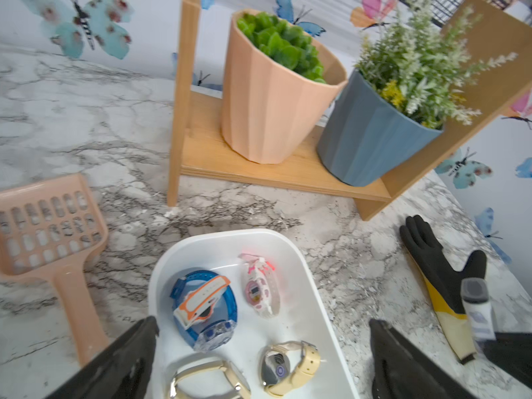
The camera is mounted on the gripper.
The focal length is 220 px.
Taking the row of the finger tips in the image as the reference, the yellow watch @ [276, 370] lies below it.
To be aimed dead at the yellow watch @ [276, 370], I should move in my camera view down.
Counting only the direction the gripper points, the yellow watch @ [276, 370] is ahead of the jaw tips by 7 centimetres.
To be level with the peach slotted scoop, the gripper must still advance 14 centimetres.
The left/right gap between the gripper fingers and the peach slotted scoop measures 23 centimetres left.
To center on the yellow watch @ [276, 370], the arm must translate right.
